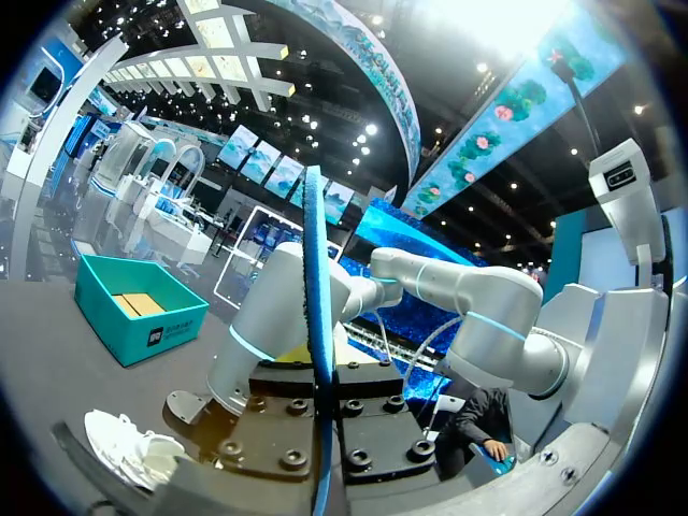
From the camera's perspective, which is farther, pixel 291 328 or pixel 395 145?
pixel 395 145

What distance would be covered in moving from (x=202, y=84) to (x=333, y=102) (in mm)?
3755

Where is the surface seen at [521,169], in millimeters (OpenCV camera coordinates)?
(3732, -1765, 3168)

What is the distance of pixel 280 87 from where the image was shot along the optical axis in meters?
4.089

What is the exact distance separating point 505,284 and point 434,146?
17.825 feet

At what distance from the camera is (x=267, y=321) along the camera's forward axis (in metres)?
0.190

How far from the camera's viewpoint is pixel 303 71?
3722mm

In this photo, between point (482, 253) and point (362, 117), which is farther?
point (482, 253)

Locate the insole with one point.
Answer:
(314, 324)

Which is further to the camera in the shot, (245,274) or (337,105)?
(245,274)

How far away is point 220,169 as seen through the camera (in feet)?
19.070

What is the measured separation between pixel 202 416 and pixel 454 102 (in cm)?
502.8

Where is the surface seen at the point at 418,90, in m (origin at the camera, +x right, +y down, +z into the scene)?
(1.642, -3.306, 3.412)

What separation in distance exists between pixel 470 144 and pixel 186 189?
6317 mm

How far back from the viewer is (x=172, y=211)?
4.413 meters

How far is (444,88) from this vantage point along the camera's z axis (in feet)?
9.982

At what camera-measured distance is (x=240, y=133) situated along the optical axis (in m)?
5.797

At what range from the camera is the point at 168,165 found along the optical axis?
4.044 meters
